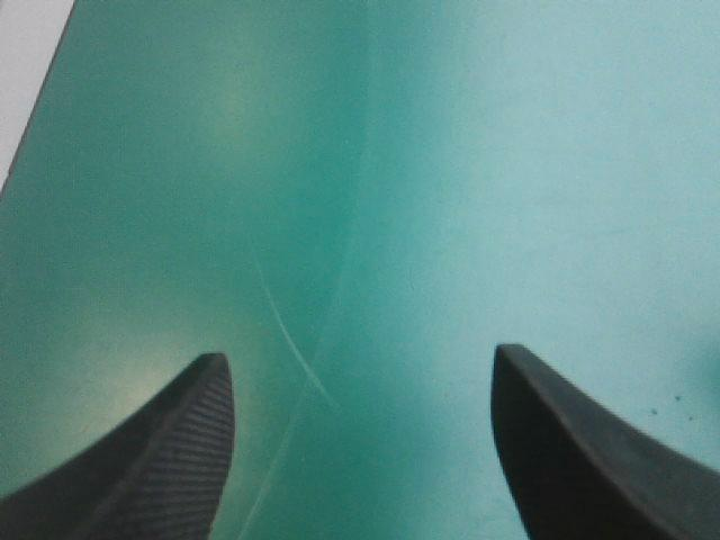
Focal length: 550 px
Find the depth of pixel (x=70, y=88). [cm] 34
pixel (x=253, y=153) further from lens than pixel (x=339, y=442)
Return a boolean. true
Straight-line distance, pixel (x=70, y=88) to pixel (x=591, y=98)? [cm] 31
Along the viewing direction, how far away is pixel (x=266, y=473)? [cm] 27
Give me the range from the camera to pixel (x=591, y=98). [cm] 32
